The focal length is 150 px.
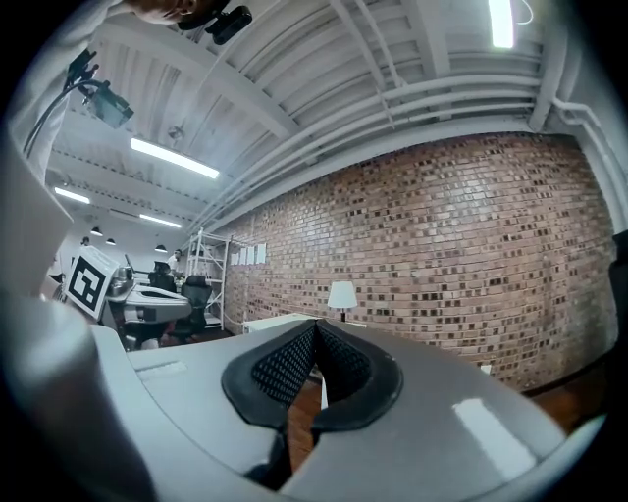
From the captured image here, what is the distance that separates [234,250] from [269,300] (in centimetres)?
146.3

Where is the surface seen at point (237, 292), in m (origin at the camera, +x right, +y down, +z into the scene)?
(-1.360, 0.804, 2.361)

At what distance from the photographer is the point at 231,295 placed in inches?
98.02

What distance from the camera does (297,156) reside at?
5.224ft

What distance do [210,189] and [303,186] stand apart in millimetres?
2511

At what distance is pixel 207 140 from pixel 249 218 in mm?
1479

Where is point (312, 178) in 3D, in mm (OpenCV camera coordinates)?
(-40, -896, 1843)

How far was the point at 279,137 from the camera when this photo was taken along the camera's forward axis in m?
1.48

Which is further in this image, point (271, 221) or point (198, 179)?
point (198, 179)

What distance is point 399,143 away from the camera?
1.24 meters

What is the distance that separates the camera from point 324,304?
140.5cm

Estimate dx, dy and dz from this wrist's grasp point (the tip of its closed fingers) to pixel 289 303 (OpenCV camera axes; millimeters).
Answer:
(-292, 609, 1546)

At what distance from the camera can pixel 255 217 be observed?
246.9 centimetres

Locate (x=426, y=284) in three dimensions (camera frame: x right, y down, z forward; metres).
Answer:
(0.836, 0.287, 0.947)

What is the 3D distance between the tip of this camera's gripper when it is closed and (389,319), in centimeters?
123.3

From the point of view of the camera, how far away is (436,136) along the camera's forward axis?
1.02 m

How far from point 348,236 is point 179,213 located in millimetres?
5271

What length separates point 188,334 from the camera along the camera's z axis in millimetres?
1225

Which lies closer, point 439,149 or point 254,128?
point 439,149

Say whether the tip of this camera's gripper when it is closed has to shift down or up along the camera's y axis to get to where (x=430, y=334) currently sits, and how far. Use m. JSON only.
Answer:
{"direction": "down", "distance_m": 0.604}

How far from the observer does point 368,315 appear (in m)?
1.15

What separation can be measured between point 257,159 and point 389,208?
2.20 metres

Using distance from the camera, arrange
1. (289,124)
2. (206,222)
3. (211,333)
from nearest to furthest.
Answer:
(289,124) < (211,333) < (206,222)

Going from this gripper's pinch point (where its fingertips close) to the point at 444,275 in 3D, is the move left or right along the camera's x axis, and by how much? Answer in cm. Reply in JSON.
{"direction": "right", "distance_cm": 96.0}

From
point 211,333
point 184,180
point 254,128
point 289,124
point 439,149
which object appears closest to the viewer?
point 439,149

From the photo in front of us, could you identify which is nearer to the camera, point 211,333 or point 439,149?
point 439,149

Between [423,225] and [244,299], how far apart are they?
2.55 m
